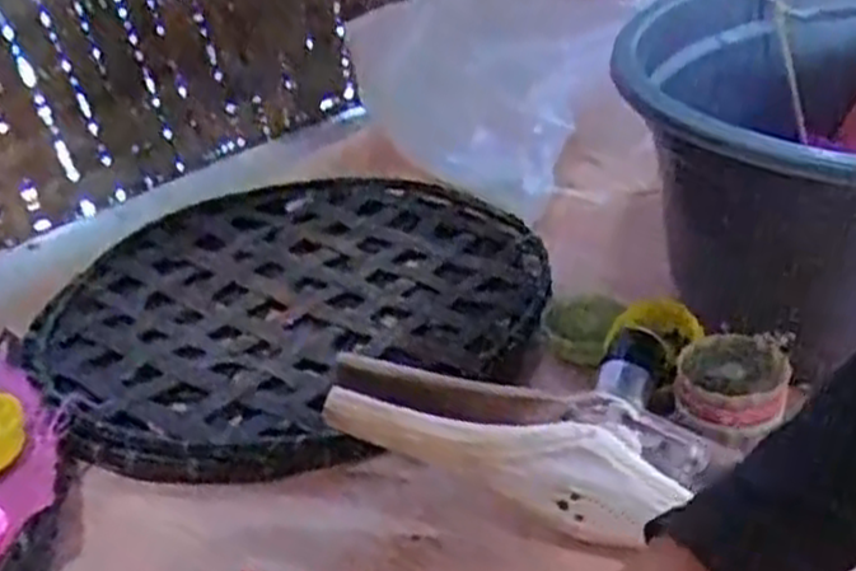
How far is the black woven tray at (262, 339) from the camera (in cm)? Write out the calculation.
Edges: (22, 369), (545, 246)
Real span ≈ 39.7 cm
Span in the image = √((545 - 22)² + (369 - 246)²) = 537 px
Focal length ≈ 960 px
Distance from the camera = focal length · real span / span in the image = 960 · 39.7 / 537 = 71.0 cm
